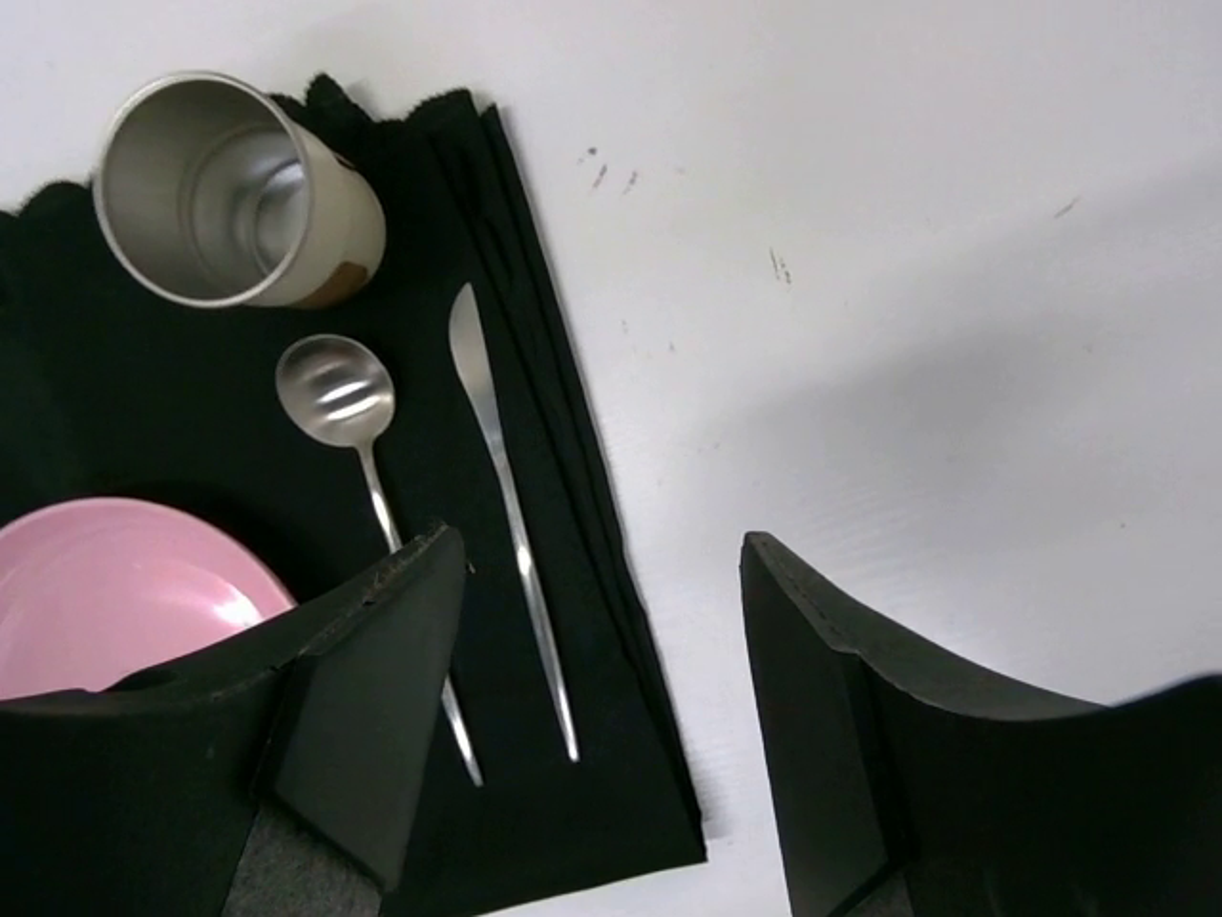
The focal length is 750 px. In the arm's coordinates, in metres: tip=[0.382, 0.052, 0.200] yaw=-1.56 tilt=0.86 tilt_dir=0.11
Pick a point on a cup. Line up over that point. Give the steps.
Cup: pixel (231, 191)
Going straight down, the gripper lands at: (667, 488)
Gap right in the image ≈ -0.181 m
Gap up in the image ≈ 0.125 m
Image right, in the arm's axes = (cos(yaw), sin(yaw)) = (cos(-1.56), sin(-1.56)) = (0.011, -1.000)
Image up, in the arm's axes = (-sin(yaw), cos(yaw)) = (1.000, 0.011)
Move = gap right × image right + gap up × image up = -0.181 × (0.011, -1.000) + 0.125 × (1.000, 0.011) = (0.123, 0.182) m
New position = tip + move = (0.382, 0.052) + (0.123, 0.182) = (0.505, 0.234) m
Length of the move = √(0.123² + 0.182²) = 0.220 m
Lined up already (within 0.02 m)? 0.220 ≥ 0.02, so no
